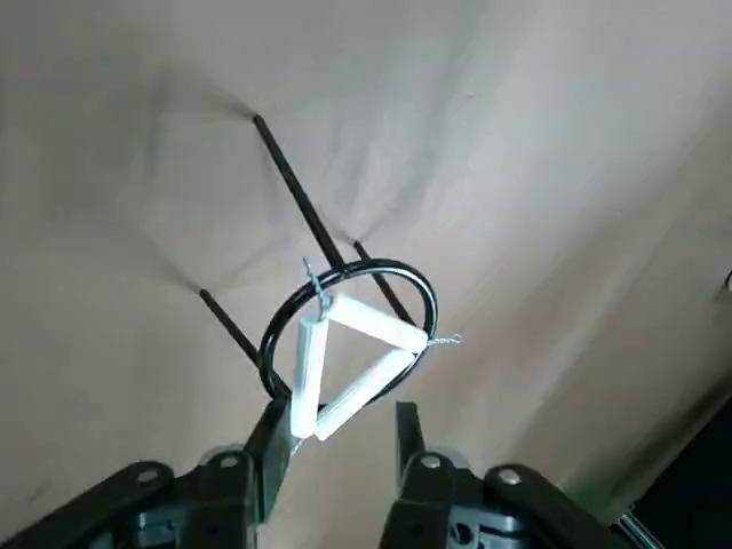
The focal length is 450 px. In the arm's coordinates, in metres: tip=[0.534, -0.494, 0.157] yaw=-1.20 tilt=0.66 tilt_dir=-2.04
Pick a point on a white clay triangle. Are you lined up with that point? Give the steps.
White clay triangle: pixel (367, 324)
Where the gripper would land, going straight down: (240, 235)
Offset right in the image: about 0.022 m
Offset up in the image: about 0.020 m (as if seen from straight overhead; perspective puts the point's pixel below the landing spot)
Image right, in the arm's axes = (cos(yaw), sin(yaw)) = (cos(-1.20), sin(-1.20)) = (0.362, -0.932)
Image up, in the arm's axes = (-sin(yaw), cos(yaw)) = (0.932, 0.362)
Move = offset right * image right + offset up * image up = 0.022 * (0.362, -0.932) + 0.020 * (0.932, 0.362) = (0.027, -0.013) m
Goal = tip + move = (0.534, -0.494) + (0.027, -0.013) = (0.561, -0.507) m
Distance to move = sqrt(0.027^2 + (-0.013)^2) = 0.030 m
Lined up (within 0.02 m)? 0.030 >= 0.02, so no
